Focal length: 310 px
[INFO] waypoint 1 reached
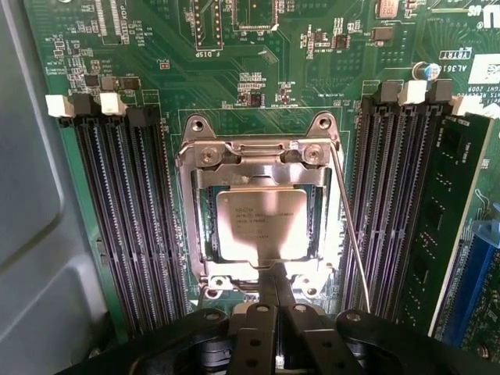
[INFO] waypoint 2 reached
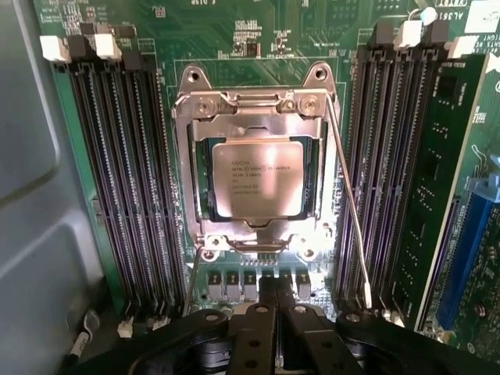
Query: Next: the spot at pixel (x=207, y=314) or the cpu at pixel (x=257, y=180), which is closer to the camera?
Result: The spot at pixel (x=207, y=314) is nearer the lens.
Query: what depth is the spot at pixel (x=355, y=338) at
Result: Around 91 mm.
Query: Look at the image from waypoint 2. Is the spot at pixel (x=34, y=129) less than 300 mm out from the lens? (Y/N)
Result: Y
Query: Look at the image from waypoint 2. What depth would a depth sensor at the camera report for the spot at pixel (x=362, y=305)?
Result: Roughly 180 mm.
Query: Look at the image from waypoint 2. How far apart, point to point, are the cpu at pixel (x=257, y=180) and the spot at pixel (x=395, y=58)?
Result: I get 77 mm.
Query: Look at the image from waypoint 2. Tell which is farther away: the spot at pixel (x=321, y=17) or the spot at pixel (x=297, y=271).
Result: It's the spot at pixel (x=297, y=271).
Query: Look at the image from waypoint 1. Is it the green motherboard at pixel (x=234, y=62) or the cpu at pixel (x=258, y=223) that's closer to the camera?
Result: The green motherboard sits closer.
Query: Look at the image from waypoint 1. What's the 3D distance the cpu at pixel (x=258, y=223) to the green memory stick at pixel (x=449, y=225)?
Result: Approximately 81 mm.
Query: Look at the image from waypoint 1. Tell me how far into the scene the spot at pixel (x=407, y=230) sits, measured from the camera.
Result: The depth is 155 mm.
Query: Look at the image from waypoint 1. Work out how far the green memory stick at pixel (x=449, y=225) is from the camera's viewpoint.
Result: I'd say 127 mm.
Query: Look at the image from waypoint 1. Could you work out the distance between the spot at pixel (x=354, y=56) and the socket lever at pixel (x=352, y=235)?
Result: The distance is about 84 mm.
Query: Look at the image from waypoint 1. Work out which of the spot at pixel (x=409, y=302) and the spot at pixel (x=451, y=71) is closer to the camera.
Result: Pretty sure it's the spot at pixel (x=451, y=71).
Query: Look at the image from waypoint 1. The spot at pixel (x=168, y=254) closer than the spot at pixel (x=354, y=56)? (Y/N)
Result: N
